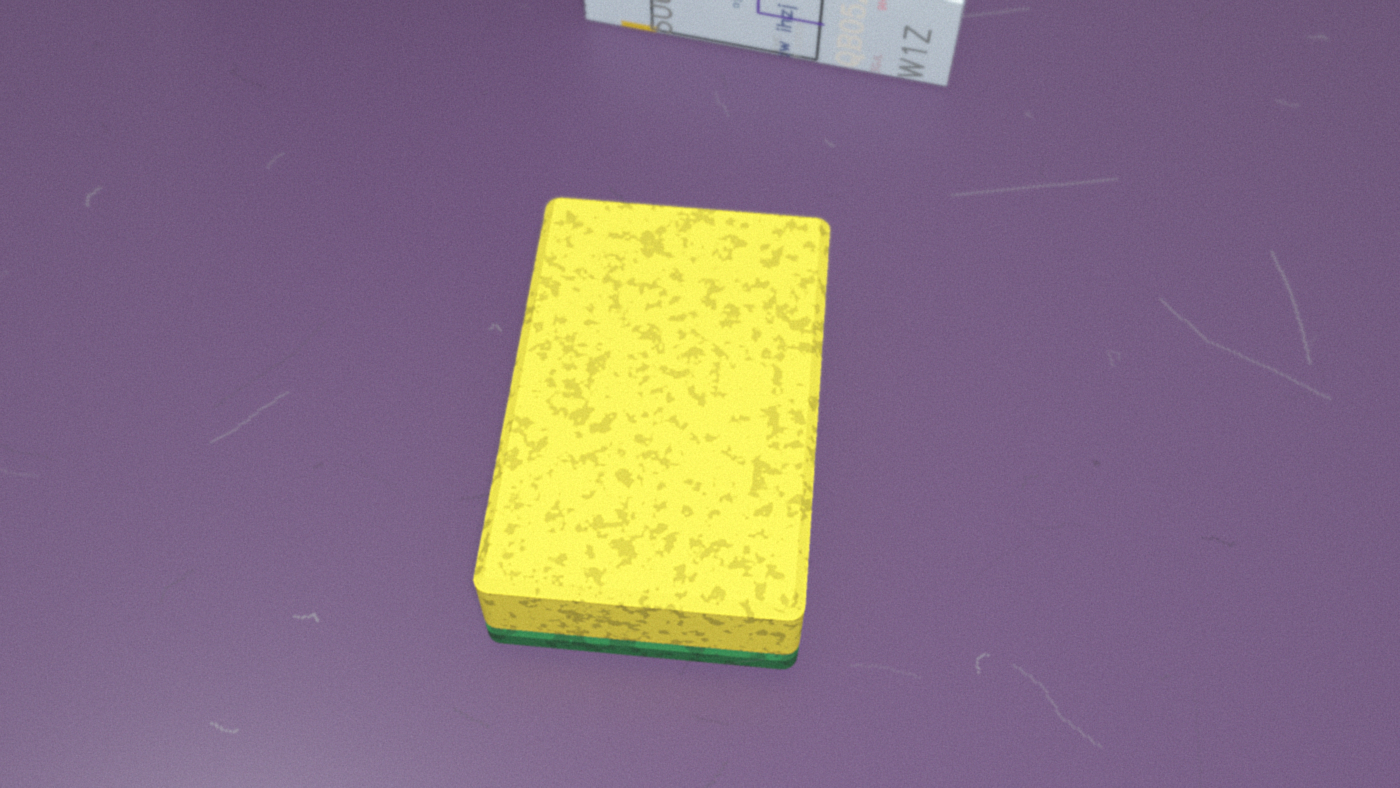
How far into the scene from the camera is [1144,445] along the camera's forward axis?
304 mm

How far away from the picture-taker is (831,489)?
0.979ft

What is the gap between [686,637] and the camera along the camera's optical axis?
10.59 inches

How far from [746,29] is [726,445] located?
4.93 inches

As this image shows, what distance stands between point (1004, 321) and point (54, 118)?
220 mm

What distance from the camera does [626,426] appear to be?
0.909 ft

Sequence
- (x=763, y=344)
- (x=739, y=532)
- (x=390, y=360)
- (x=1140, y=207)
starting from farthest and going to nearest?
1. (x=1140, y=207)
2. (x=390, y=360)
3. (x=763, y=344)
4. (x=739, y=532)

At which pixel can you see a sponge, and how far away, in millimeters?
(660, 437), 276 millimeters

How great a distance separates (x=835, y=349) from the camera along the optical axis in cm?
31.6

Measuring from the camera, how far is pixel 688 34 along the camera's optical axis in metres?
0.363

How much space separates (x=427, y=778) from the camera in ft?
0.875

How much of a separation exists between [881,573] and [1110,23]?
6.32 inches

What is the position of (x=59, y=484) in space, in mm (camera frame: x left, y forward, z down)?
(125, 298, 18)

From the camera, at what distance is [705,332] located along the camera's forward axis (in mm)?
288

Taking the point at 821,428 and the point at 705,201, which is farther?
the point at 705,201

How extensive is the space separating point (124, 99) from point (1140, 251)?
233 mm

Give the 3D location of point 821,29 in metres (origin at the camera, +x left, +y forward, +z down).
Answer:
(-0.028, 0.351, -0.084)
